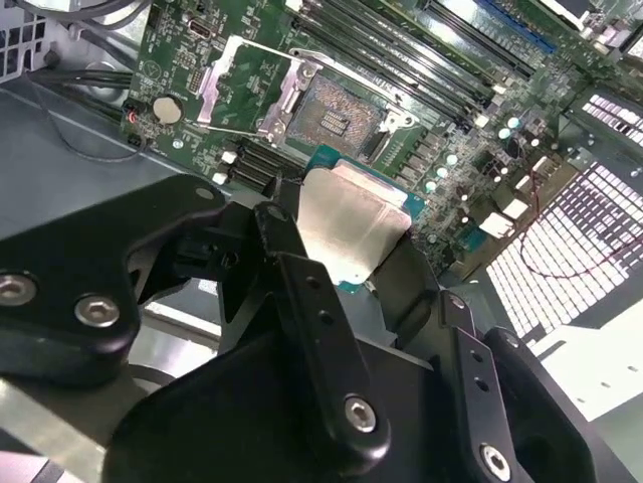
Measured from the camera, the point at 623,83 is 0.227m away.
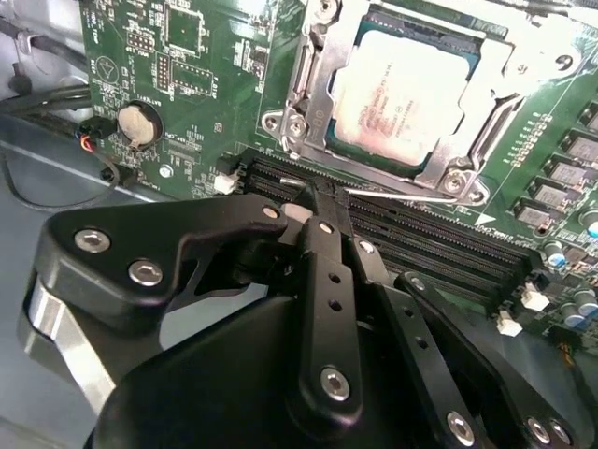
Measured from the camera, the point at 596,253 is 0.156m away.
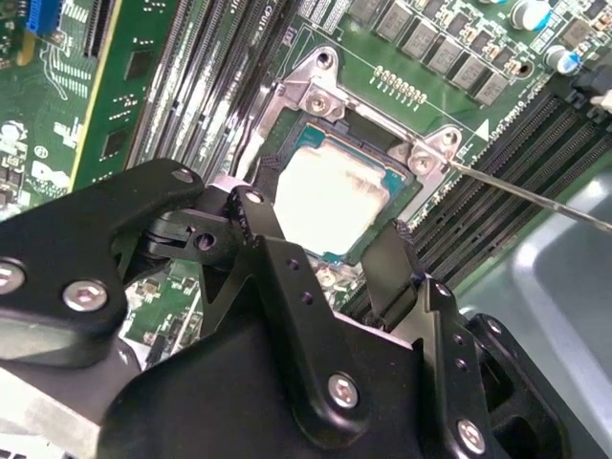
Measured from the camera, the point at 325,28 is 0.125m away.
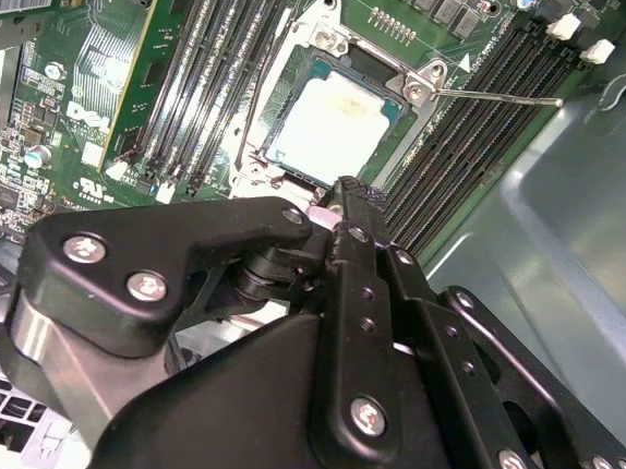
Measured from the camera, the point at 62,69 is 0.191m away.
